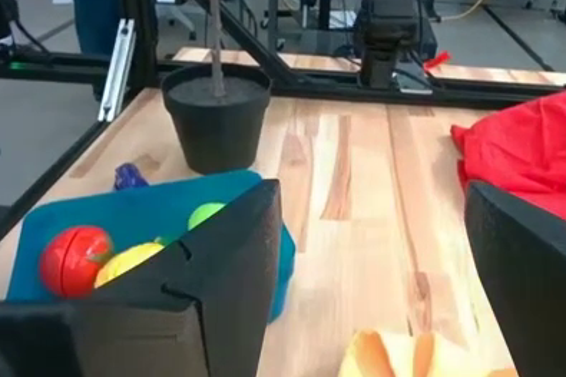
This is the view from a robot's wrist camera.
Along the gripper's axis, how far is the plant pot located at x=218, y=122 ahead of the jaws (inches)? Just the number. 13.8
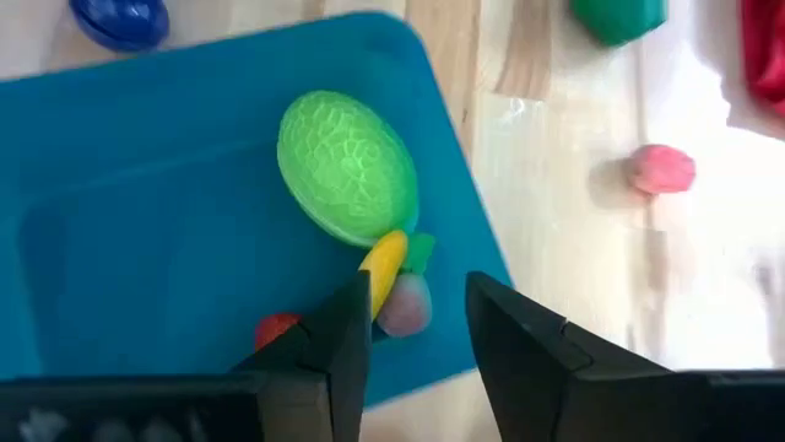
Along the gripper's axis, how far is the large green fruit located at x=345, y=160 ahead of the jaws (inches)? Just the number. 2.0
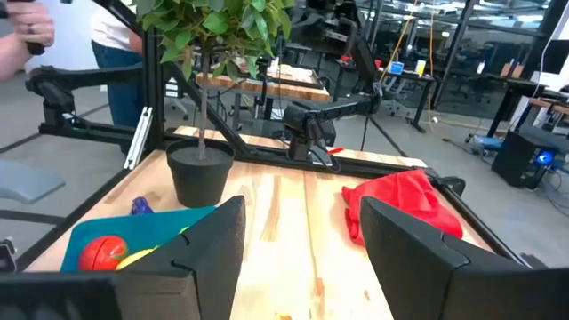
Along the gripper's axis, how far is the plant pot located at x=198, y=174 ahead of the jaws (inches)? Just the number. 13.5
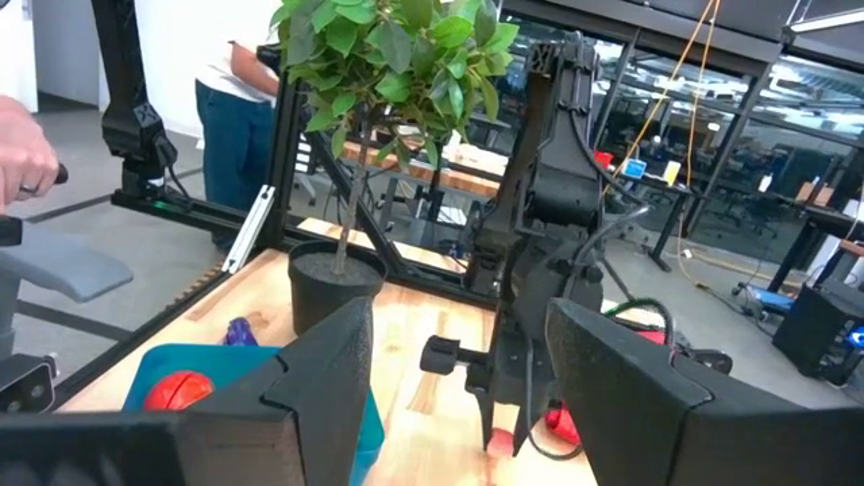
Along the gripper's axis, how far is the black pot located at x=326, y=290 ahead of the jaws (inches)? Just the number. 13.3
